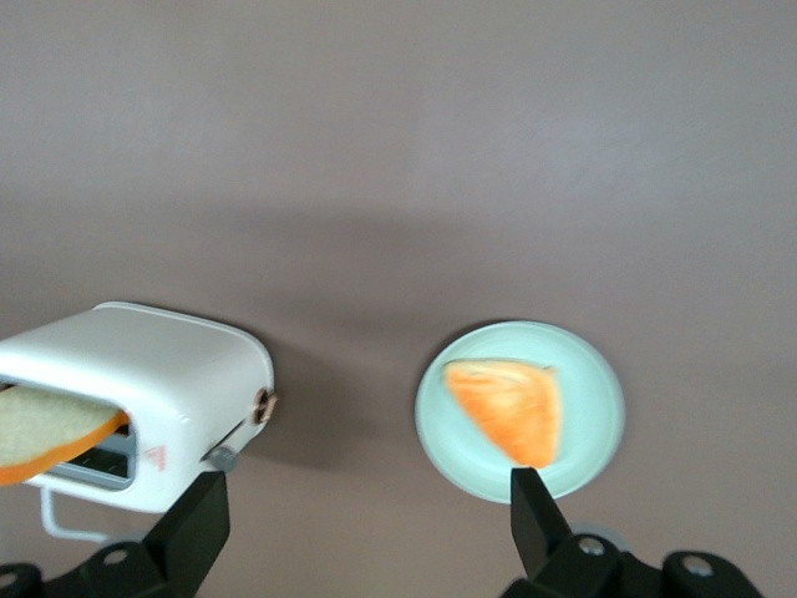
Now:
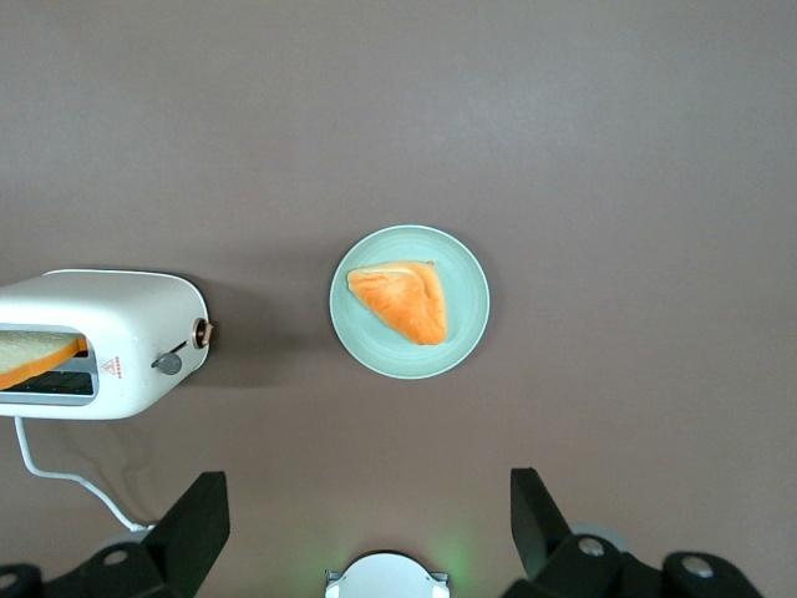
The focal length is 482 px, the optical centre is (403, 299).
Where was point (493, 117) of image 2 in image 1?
[667, 205]
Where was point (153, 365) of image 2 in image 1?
[203, 459]
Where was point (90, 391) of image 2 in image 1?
[125, 474]
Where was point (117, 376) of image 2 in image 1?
[160, 468]
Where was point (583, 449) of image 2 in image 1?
out of view
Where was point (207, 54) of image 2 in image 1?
[323, 81]
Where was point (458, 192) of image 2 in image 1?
[602, 290]
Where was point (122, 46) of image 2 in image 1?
[227, 61]
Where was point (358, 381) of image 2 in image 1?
[433, 486]
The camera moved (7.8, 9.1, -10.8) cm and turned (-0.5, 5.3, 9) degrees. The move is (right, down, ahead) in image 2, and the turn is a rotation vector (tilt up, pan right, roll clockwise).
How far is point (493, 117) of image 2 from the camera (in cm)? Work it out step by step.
Same point in image 1: (667, 205)
Lens distortion: small
With the camera's turn undone = (667, 205) rotated by (0.5, -5.3, -9) degrees = (595, 170)
Shift in x = 595 - 493 = 102 px
Pixels from centre = 595 - 403 = 192 px
Depth = (focal length * move right - pixels from centre * move ahead) / shift = (482 * 7.8 - 192 * (-10.8)) / 102 = (3759.6 - (-2073.6)) / 102 = 5833.2 / 102 = 57.2 cm
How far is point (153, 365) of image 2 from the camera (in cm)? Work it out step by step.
Same point in image 1: (203, 459)
Lens distortion: small
With the camera's turn undone = (203, 459) rotated by (0.5, -5.3, -9) degrees = (178, 495)
Shift in y = 495 - 365 = 130 px
Pixels from centre = 495 - 299 = 196 px
Depth = (focal length * move down - pixels from centre * move ahead) / shift = (482 * 9.1 - 196 * (-10.8)) / 130 = (4386.2 - (-2116.8)) / 130 = 6503 / 130 = 50.0 cm
